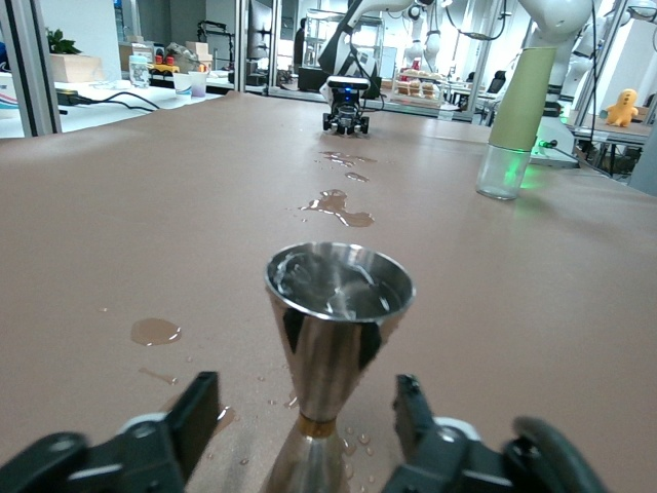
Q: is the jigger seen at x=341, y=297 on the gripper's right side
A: Yes
